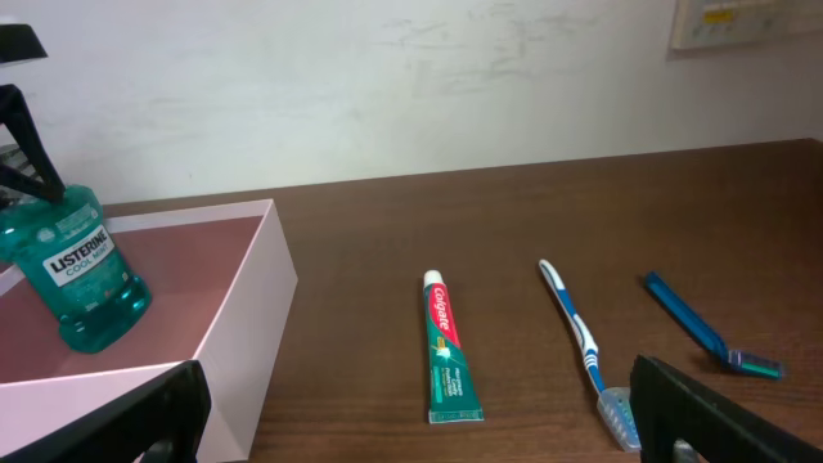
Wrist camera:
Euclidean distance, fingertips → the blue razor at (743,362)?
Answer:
Right now, the blue razor at (743,362) is 28.9 centimetres from the gripper tips.
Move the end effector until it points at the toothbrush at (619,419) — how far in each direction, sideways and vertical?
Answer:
To point right at the toothbrush at (619,419), I need to shift 4.5 centimetres right and 0.2 centimetres down.
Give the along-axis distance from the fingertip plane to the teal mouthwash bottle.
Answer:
The forward offset of the teal mouthwash bottle from the gripper's fingertips along the gripper's pointing direction is 21.3 centimetres.
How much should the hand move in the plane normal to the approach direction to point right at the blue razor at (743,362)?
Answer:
To line the gripper up with the blue razor at (743,362) in its own frame, it should move 22.1 centimetres right and 12.1 centimetres down.
